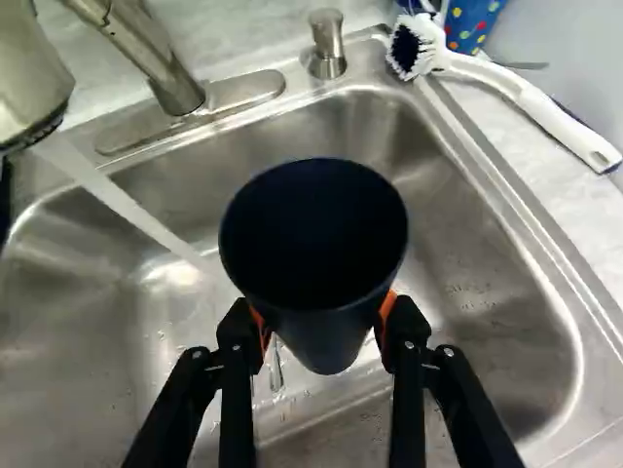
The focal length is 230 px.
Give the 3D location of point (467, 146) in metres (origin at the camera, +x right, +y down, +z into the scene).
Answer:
(0.168, -0.109, 0.263)

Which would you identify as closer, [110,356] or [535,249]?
[535,249]

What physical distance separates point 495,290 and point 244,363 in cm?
28.5

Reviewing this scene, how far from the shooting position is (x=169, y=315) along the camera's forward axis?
42.0 cm

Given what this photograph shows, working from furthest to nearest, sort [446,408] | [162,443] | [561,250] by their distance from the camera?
[561,250] → [446,408] → [162,443]

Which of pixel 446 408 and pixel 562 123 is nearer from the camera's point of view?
pixel 446 408

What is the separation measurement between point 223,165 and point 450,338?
0.429 m

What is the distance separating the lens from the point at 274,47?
0.339 metres

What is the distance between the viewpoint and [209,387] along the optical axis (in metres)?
0.113

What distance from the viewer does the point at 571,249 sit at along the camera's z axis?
21.7 cm

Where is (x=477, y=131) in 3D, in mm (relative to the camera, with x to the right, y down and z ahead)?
(183, -130, 269)

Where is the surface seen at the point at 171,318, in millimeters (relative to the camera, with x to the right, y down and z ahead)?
(-270, 137, 419)

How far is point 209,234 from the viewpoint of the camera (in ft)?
1.399

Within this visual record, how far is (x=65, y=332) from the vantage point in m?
0.290

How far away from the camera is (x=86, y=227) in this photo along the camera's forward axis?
32.2 cm

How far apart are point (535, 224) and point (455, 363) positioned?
204 mm

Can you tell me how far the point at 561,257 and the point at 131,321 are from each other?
1.937ft

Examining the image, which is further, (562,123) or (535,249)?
(562,123)

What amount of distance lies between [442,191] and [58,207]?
0.492 m

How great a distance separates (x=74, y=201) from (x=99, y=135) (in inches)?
3.67

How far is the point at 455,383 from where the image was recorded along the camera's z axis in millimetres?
103

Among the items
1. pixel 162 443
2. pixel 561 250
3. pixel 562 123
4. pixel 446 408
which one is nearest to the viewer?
pixel 162 443

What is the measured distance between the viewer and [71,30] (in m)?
0.250
